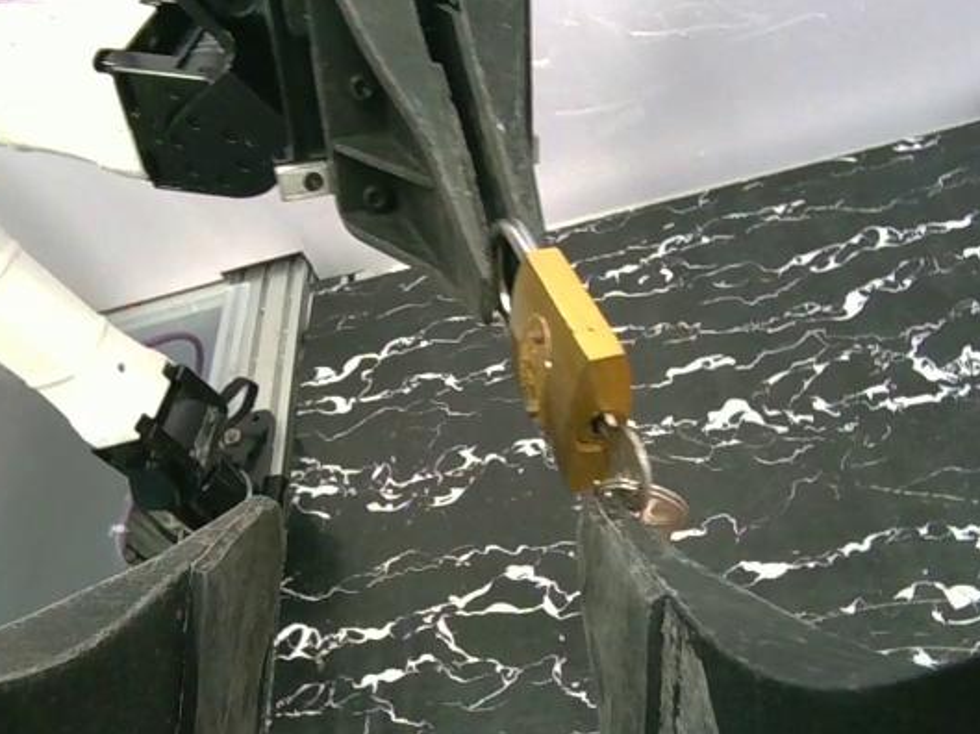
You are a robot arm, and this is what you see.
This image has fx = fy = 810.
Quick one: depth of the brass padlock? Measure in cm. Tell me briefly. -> About 13.7 centimeters.
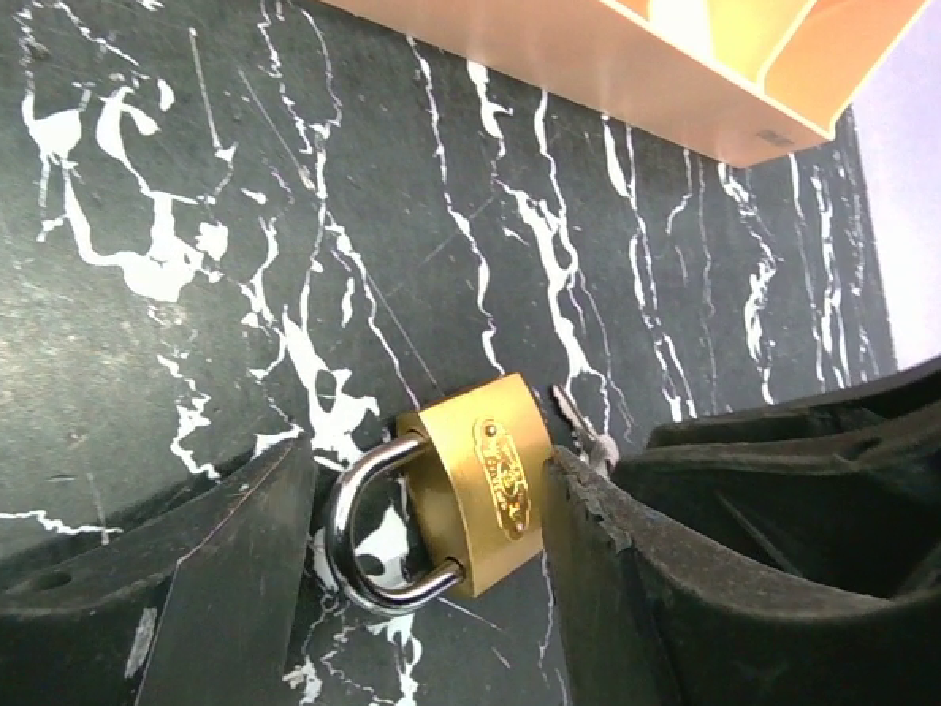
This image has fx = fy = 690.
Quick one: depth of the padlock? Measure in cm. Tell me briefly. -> About 16.6 centimeters.
